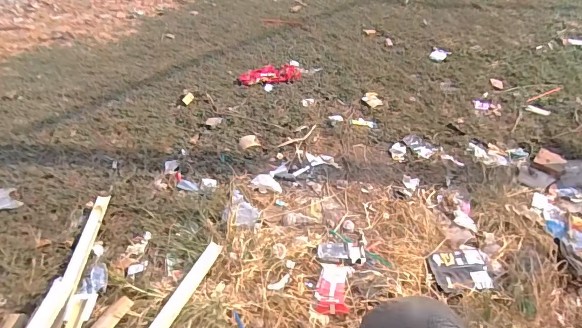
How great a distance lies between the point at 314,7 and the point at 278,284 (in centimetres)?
184.0

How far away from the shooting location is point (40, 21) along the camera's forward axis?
1963mm

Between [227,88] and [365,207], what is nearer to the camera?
[365,207]

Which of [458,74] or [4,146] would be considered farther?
[458,74]

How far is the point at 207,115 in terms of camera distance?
1.412 metres

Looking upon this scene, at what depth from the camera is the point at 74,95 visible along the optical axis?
146.0cm

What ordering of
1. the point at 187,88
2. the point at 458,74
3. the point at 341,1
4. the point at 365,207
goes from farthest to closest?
1. the point at 341,1
2. the point at 458,74
3. the point at 187,88
4. the point at 365,207

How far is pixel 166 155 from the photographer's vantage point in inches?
49.21

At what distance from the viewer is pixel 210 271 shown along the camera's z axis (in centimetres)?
92.7

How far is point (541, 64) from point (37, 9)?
8.836 ft

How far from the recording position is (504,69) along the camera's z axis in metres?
1.814

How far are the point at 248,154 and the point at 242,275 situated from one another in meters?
0.467

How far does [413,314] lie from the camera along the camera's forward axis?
0.345 m

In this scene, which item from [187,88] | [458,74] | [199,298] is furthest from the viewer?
[458,74]

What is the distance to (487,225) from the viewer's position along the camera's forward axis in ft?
3.618

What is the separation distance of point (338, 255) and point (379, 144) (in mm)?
547

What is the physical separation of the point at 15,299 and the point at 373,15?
2.076 m

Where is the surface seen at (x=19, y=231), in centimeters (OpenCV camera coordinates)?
(-71.6, 17.8, 98.5)

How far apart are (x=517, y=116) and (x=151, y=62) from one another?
1.583 metres

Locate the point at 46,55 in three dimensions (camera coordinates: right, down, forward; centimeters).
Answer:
(-109.9, -48.8, 168.1)

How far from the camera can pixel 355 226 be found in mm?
1094

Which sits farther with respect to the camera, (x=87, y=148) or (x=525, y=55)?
(x=525, y=55)

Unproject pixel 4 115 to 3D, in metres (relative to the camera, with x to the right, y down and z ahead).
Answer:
(-1.034, -0.174, 1.350)
